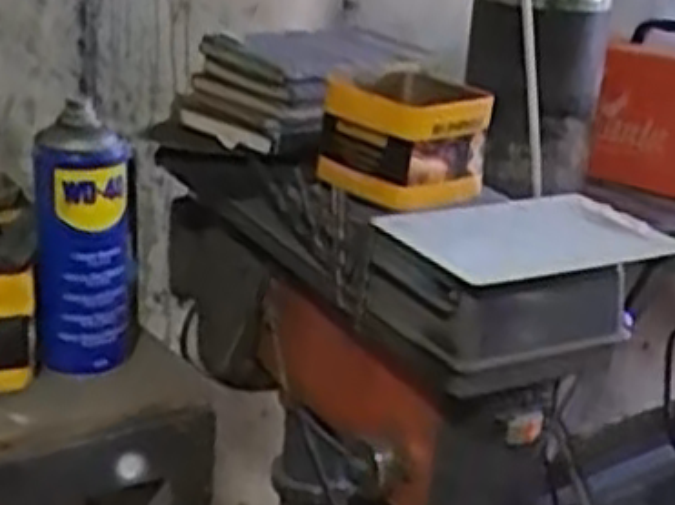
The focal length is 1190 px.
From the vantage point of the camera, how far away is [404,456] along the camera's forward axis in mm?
1078

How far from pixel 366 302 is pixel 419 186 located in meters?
0.109

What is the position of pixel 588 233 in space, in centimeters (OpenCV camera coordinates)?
(21.2, -1.6, 99.7)

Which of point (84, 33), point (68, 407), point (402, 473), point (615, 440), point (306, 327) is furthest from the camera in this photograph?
point (615, 440)

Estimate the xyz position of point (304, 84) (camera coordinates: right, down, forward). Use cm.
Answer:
(-2.9, -15.2, 108.3)

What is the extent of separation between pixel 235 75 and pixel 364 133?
188 mm

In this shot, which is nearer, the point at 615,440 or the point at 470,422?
the point at 470,422

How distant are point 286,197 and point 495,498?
0.337 meters

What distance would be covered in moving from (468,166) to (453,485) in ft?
0.976

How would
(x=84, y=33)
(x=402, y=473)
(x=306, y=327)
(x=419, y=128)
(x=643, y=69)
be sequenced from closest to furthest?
(x=419, y=128) → (x=402, y=473) → (x=306, y=327) → (x=84, y=33) → (x=643, y=69)

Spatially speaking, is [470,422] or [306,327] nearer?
[470,422]

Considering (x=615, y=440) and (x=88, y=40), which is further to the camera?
(x=615, y=440)

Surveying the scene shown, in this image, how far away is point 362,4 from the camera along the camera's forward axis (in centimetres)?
216.3

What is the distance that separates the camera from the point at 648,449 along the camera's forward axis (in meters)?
2.642

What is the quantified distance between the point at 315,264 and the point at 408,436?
0.177m

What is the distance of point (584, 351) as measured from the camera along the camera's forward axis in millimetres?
978

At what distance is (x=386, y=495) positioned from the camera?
3.654ft

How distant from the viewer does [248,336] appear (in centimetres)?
136.0

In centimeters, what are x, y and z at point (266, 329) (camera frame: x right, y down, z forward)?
(-7.7, 8.4, 130.8)

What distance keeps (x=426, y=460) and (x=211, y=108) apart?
1.327ft

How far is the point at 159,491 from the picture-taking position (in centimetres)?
92.5

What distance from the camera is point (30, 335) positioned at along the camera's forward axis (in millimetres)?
883

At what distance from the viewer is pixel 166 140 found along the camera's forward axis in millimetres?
1209
